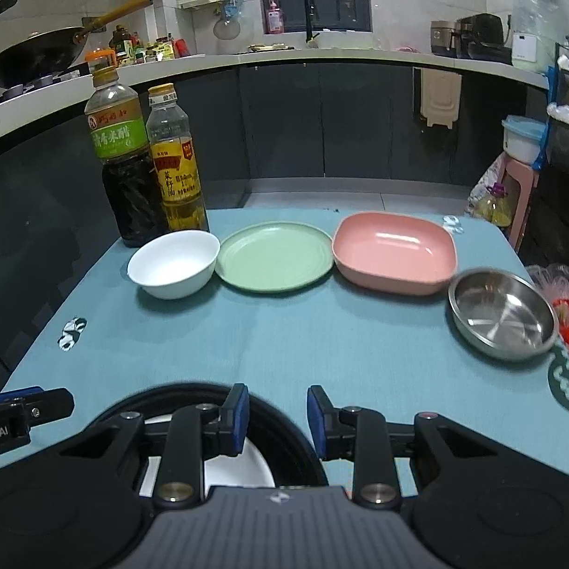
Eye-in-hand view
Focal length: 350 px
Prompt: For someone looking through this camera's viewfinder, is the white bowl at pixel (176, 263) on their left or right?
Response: left

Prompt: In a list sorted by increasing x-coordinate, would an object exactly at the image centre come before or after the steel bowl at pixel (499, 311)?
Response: before

